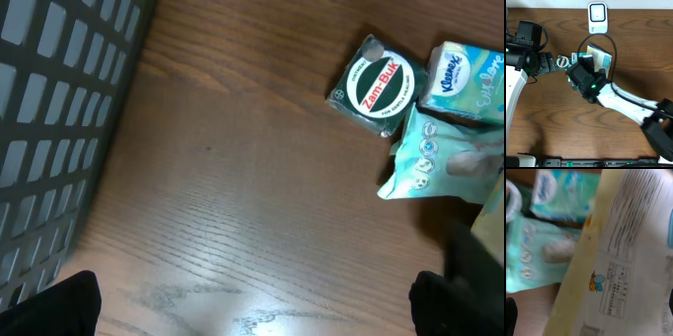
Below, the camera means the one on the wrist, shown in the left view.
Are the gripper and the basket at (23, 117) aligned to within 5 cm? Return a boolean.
False

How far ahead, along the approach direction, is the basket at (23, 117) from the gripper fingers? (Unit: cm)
~8.8 cm

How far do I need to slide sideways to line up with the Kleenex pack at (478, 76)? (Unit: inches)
7.3 in right

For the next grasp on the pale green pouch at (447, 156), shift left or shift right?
Right

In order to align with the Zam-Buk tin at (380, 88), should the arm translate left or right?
Right

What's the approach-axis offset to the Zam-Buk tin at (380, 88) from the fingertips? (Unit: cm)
~20.4 cm

